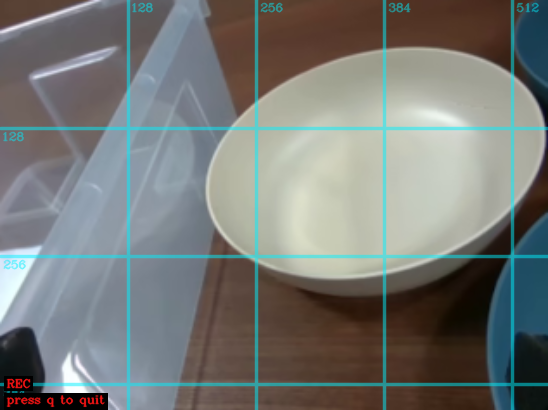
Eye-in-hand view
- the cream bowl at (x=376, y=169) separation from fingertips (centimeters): 25.7
